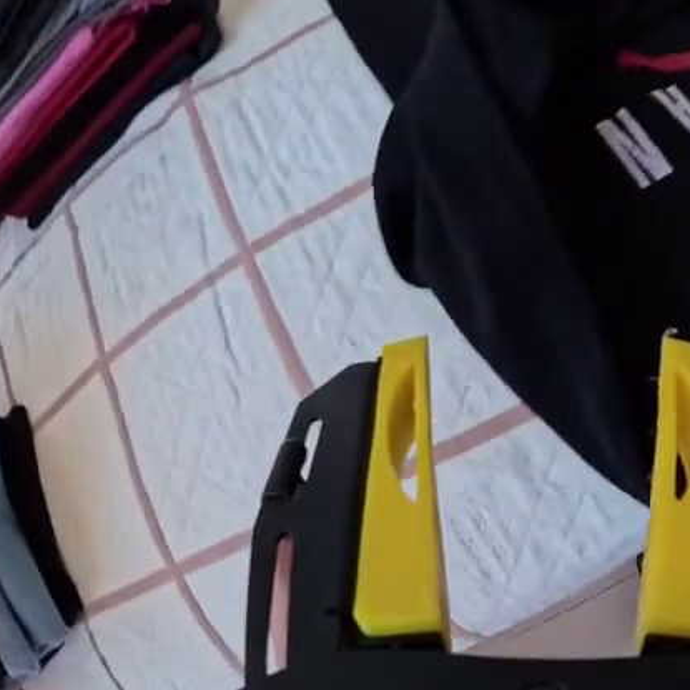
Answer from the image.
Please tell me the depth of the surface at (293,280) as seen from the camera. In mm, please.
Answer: Its depth is about 326 mm.
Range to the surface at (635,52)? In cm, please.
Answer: Somewhere near 24.4 cm.
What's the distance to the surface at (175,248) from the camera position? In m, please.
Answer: 0.381 m or so.
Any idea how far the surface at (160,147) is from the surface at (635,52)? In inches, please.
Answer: ~15.9 in
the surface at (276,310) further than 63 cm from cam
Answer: no
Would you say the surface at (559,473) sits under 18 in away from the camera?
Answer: yes
